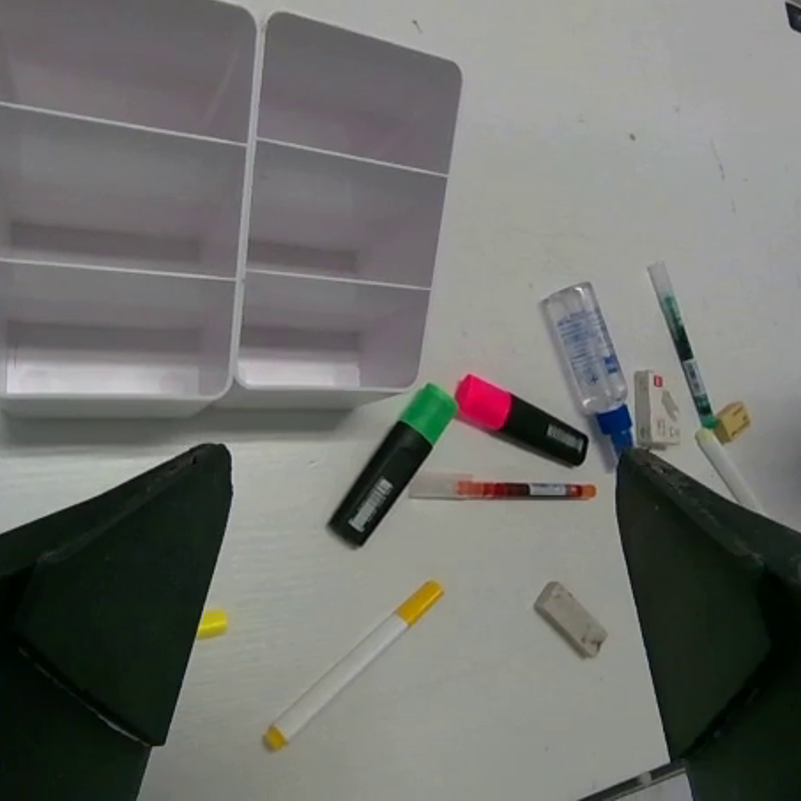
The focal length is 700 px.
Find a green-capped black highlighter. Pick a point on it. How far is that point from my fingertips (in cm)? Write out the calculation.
Where the fingertips would meet: at (419, 461), depth ≈ 14.9 cm
Green-capped black highlighter: at (432, 407), depth ≈ 41.7 cm
Forward = object depth - fingertip depth = 41.7 - 14.9 = 26.8 cm
Right of the fingertips ≈ -0.2 cm
Down from the fingertips ≈ -0.2 cm
Total distance = √(forward² + right² + down²) = √(26.8² + (-0.2)² + (-0.2)²) = 26.8 cm
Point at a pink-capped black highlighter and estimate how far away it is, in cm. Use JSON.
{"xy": [487, 404], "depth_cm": 43.8}
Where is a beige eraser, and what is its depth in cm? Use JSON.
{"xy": [557, 607], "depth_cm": 44.5}
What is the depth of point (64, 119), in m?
0.25
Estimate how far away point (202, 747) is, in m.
0.34
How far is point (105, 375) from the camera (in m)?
0.34
